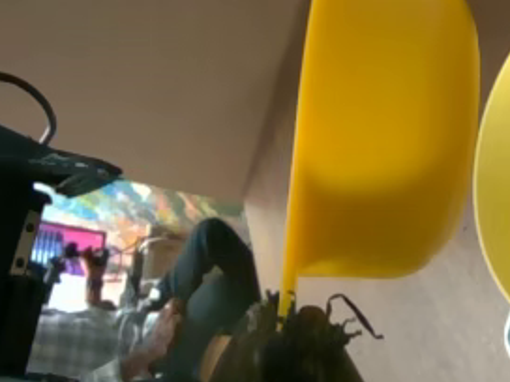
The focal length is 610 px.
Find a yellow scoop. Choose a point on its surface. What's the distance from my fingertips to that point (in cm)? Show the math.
Where the fingertips would meet: pixel (291, 335), depth ≈ 9.5 cm
Yellow scoop: pixel (387, 90), depth ≈ 9.6 cm
Forward = object depth - fingertip depth = 9.6 - 9.5 = 0.1 cm
Right of the fingertips ≈ 1.5 cm
Down from the fingertips ≈ -3.8 cm
Distance = sqrt(forward^2 + right^2 + down^2) = sqrt(0.1^2 + 1.5^2 + (-3.8)^2) = 4.1 cm
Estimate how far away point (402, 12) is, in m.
0.102
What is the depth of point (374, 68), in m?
0.097
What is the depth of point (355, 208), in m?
0.096
